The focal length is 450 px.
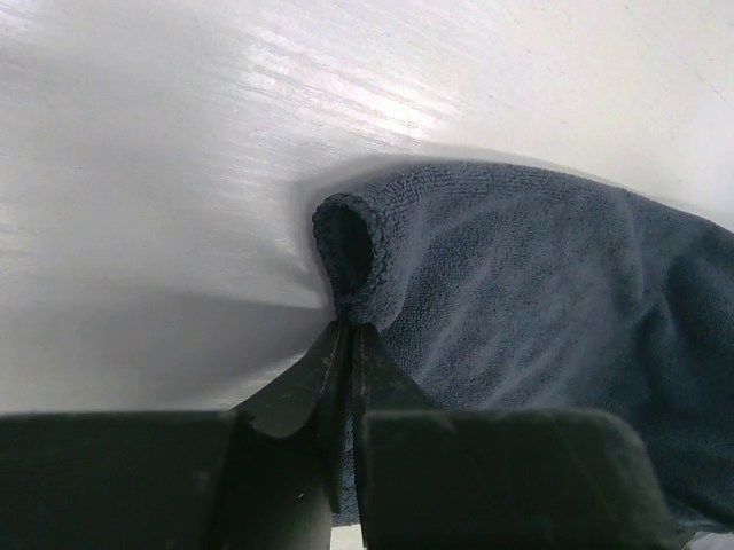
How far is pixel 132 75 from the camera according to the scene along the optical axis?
3.75 inches

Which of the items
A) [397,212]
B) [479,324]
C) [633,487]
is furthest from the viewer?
[479,324]

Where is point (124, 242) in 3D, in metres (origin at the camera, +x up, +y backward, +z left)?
(0.009, -0.107, 0.059)

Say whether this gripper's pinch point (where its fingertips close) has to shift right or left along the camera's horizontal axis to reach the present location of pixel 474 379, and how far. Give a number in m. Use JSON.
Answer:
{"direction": "right", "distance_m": 0.048}

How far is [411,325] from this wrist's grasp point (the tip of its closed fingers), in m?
0.020

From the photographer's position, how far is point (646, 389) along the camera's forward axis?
0.256 metres

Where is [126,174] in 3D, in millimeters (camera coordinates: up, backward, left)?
(24, -102, 56)

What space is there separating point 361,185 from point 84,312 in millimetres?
80

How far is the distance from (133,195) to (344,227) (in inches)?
2.18

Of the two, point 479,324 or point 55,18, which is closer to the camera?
point 55,18

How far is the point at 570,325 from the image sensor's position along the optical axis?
0.209 meters

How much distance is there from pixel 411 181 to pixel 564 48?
77 mm

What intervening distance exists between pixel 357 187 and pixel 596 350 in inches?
6.56

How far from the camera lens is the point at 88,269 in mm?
105

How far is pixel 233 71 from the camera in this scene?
0.344ft

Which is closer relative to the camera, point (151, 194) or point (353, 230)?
point (151, 194)

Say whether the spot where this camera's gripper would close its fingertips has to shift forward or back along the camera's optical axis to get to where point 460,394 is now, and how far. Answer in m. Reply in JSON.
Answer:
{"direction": "forward", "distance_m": 0.032}

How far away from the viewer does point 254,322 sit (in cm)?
13.3

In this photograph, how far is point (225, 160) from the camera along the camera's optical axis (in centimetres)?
11.2

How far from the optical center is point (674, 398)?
251 millimetres

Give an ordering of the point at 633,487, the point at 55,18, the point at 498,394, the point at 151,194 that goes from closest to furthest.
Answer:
the point at 633,487 < the point at 55,18 < the point at 151,194 < the point at 498,394

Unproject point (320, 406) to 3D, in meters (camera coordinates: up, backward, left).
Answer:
(-0.022, -0.079, 0.009)

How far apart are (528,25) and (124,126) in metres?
0.123

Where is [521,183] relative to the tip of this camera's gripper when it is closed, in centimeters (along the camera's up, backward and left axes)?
(5.2, -1.3, -6.1)

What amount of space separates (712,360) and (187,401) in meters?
0.262

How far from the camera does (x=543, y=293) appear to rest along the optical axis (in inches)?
7.47

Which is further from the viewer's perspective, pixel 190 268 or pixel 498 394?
pixel 498 394
